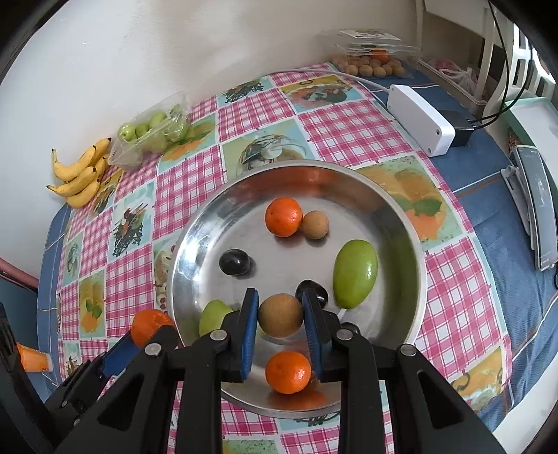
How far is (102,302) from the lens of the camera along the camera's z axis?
25.0cm

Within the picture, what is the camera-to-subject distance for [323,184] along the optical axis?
0.207m

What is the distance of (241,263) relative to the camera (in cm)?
19.4

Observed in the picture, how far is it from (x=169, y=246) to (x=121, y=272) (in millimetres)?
107

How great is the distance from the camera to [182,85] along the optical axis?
0.338 metres

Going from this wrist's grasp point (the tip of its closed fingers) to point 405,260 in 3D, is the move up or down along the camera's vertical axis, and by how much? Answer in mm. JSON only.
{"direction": "up", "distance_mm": 19}

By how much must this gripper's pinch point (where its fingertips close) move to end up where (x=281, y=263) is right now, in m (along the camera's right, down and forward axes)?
(0.002, -0.014, 0.077)

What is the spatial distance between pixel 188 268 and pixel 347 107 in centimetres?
31.0

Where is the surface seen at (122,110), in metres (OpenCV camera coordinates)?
(-0.360, -0.299, 0.329)

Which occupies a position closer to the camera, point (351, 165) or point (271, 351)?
point (271, 351)

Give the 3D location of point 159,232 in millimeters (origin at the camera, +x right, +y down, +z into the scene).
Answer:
(-163, -10, 262)

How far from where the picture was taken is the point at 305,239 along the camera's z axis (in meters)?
0.208

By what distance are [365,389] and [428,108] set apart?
29.9 cm

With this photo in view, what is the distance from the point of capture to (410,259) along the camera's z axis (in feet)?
0.492

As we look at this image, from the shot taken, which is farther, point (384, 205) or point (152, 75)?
point (152, 75)

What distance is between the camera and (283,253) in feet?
0.686

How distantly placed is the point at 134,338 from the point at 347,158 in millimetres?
285

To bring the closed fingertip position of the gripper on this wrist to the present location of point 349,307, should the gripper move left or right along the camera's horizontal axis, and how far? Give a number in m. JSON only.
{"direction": "right", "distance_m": 0.057}

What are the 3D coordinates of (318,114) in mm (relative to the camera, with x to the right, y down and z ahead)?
(60, -185, 272)

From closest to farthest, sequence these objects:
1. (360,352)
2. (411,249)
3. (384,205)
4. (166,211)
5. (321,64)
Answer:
(360,352) < (411,249) < (384,205) < (166,211) < (321,64)

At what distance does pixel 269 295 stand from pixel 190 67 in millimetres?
460

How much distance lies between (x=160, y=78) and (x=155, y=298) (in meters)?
0.434

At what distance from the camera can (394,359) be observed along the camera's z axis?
6.4 centimetres

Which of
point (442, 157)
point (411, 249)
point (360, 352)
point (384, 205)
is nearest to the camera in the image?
point (360, 352)

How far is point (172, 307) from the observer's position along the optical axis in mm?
180

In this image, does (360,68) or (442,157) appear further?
(360,68)

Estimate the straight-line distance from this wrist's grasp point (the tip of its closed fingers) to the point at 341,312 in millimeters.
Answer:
76
